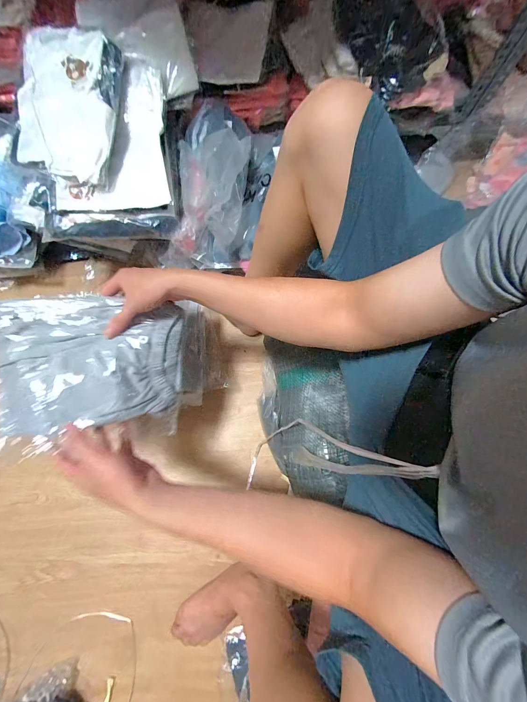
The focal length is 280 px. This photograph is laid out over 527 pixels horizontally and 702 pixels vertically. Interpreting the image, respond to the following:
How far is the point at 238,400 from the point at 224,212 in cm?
40.3

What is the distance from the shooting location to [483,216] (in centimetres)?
21.7

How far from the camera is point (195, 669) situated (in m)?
0.52

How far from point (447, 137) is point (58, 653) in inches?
55.58

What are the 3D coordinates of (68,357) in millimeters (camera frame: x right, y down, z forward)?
(-271, 9, 388)

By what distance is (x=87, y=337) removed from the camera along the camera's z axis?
15.85 inches

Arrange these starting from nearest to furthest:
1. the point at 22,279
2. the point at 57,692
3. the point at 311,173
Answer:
the point at 311,173 < the point at 57,692 < the point at 22,279

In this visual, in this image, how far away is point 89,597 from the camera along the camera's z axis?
0.54 m

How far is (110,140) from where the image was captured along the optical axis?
53.7 centimetres

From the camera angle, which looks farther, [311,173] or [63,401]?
[63,401]

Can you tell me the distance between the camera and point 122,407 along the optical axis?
397 millimetres

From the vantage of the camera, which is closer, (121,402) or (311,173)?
(311,173)

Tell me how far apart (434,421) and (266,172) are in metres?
0.58

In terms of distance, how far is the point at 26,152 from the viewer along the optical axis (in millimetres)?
535

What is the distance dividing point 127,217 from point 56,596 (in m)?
0.75

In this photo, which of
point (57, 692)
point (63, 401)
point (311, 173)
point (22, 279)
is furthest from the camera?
point (22, 279)

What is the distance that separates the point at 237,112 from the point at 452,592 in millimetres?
898

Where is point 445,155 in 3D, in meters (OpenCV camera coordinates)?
(0.496, -0.532, 0.781)

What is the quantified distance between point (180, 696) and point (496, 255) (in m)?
0.83

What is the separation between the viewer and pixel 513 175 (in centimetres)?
75.1

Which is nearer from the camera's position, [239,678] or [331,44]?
[239,678]

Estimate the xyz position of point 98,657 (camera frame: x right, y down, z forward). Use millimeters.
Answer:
(-307, 568, 517)

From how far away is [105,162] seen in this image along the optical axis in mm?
535
